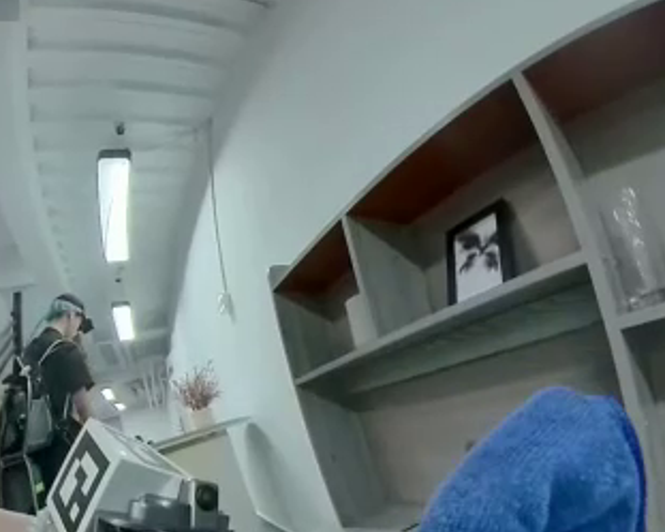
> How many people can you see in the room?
There is one person in view.
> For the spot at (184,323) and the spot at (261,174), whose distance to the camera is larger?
spot at (184,323)
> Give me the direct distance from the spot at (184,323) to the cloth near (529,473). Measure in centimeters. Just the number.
342.2
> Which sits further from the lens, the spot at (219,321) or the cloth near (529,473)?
spot at (219,321)
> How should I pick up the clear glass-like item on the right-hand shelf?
Grip it gently and lift it straight up, since it may be fragile and could knock against the shelf.
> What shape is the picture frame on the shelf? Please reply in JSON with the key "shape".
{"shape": "rectangular"}
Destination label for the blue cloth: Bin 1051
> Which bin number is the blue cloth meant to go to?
Bin 1051
